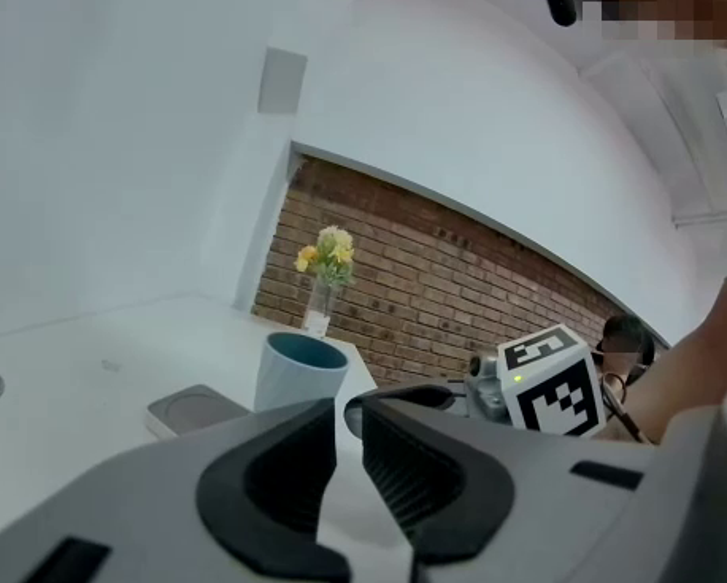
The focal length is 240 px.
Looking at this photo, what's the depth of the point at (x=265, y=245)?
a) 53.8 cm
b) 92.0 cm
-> b)
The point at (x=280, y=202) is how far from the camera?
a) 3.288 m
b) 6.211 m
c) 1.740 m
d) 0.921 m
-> d)
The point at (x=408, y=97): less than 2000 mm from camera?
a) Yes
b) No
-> a)
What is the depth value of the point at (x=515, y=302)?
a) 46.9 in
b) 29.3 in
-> a)
